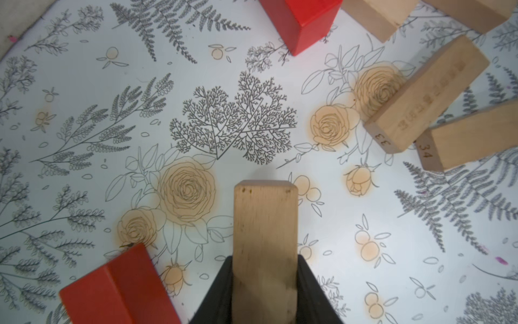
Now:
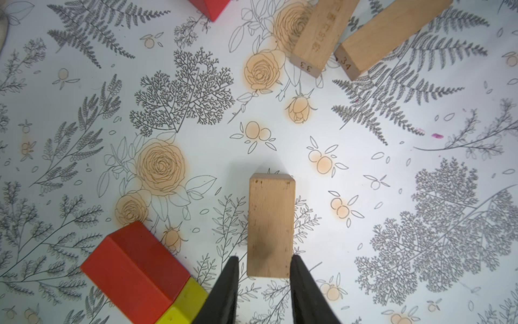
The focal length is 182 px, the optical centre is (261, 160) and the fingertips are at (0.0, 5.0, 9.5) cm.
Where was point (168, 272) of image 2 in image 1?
[156, 316]
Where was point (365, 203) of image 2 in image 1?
[404, 309]
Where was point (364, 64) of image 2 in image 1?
[450, 162]
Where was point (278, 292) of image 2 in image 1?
out of view
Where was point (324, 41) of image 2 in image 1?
[413, 122]
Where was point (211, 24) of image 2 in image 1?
[290, 58]
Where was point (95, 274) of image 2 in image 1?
[74, 307]
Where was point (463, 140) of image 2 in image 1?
out of view
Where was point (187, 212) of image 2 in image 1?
[201, 253]
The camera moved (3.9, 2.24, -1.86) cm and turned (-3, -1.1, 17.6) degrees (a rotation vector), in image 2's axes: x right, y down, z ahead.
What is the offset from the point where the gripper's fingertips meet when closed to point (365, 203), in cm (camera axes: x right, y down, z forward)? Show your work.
Match in image 1: (404, 309)
Lens distortion: small
With the camera's turn undone = (404, 309) rotated by (3, 1.1, -17.6) degrees = (441, 247)
Disparity in x = 441 - 365 = 76 px
Pixels from centre = 441 - 261 = 180 px
Depth = (focal length * move right - pixels from centre * move ahead) / disparity = (182 * 3.9 - 180 * (-1.86)) / 76 = (709.8 - (-334.8)) / 76 = 1044.6 / 76 = 13.7 cm
Right of the camera ≈ 7.9 cm
Down from the camera ≈ 3.0 cm
Offset = (right, down, depth) - fingertips = (7.9, 3.0, 13.7) - (0.0, 5.0, 9.5) = (7.9, -2.0, 4.2) cm
Between the fingers? no
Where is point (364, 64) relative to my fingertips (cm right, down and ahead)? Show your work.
Match in image 1: (450, 162)
Lens distortion: small
With the camera's turn undone = (450, 162) rotated by (3, 1.1, -17.6) degrees = (449, 93)
Disparity in x = 449 - 364 = 85 px
Pixels from centre = 449 - 261 = 188 px
Depth = (focal length * move right - pixels from centre * move ahead) / disparity = (182 * 3.9 - 188 * (-1.86)) / 85 = (709.8 - (-349.68)) / 85 = 1059.48 / 85 = 12.5 cm
Right of the camera ≈ 7.1 cm
Down from the camera ≈ -6.2 cm
Offset = (right, down, depth) - fingertips = (7.1, -6.2, 12.5) - (0.0, 5.0, 9.5) = (7.1, -11.2, 3.0) cm
Between the fingers? no
